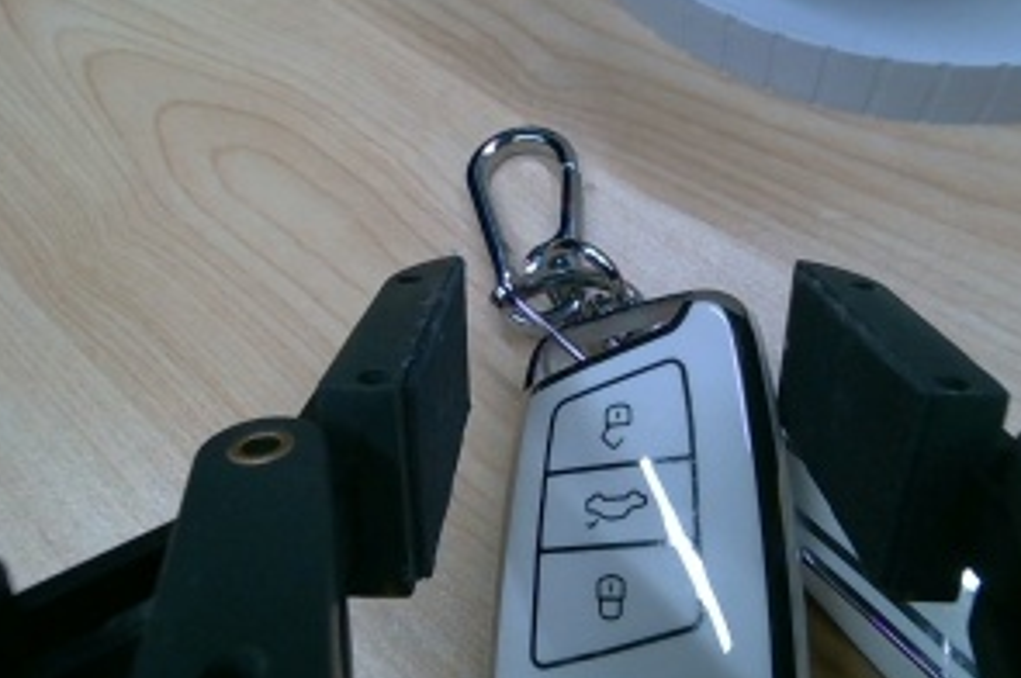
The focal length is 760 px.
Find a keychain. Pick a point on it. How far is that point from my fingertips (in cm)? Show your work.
Where the fingertips would meet: pixel (625, 337), depth ≈ 11.2 cm
Keychain: pixel (652, 617), depth ≈ 8.9 cm
Forward = object depth − fingertip depth = 8.9 − 11.2 = -2.3 cm
Right of the fingertips ≈ 0.1 cm
Down from the fingertips ≈ 3.2 cm
Straight-line distance = √(forward² + right² + down²) = √((-2.3)² + 0.1² + 3.2²) = 3.9 cm
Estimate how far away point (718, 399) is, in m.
0.10
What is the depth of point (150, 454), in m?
0.13
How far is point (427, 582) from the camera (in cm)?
11.6
